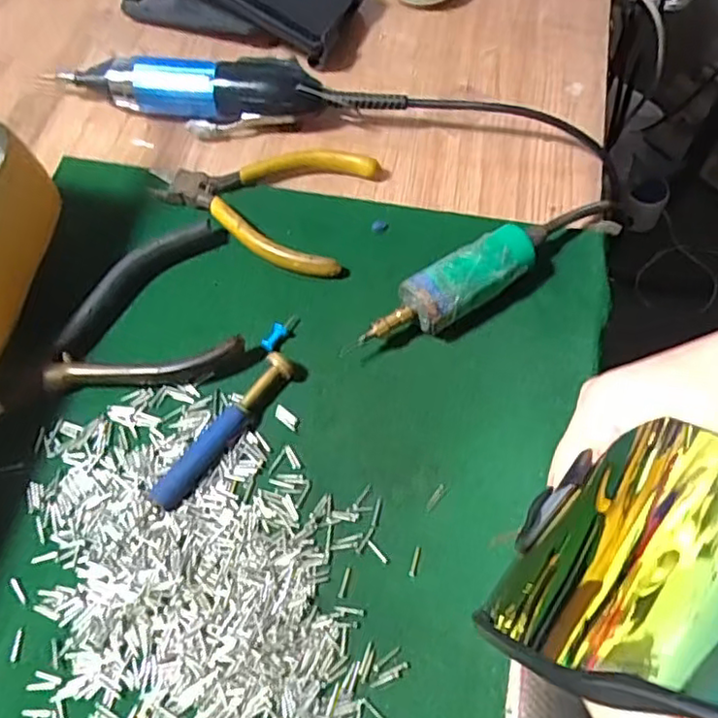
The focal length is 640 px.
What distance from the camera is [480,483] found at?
28.6 centimetres

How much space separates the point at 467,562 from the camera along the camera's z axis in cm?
27.0

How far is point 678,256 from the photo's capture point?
4.107 feet

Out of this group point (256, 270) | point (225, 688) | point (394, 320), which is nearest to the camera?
point (225, 688)

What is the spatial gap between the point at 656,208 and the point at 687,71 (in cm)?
34.0

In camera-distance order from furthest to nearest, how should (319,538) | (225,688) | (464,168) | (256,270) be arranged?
(464,168), (256,270), (319,538), (225,688)

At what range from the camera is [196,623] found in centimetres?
25.9

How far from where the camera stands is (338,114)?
1.249 feet

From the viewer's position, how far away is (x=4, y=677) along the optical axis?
255 mm

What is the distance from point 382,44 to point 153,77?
146 mm

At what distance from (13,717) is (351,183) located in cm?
29.7

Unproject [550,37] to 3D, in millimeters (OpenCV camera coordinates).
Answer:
(123, -207, 415)

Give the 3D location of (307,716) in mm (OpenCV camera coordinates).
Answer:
(-20, 135, 244)

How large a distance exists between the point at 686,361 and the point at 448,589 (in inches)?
5.04

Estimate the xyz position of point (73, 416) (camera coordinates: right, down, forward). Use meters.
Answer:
(-0.135, 0.027, 0.304)

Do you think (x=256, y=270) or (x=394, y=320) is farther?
(x=256, y=270)

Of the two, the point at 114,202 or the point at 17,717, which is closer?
the point at 17,717

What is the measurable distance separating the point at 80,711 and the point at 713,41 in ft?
4.900

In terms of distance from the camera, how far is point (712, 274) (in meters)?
1.229

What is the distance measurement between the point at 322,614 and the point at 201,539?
0.060 m

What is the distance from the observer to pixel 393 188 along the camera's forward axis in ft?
1.196

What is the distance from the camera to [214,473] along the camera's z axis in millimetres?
288

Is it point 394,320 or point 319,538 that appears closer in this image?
point 319,538
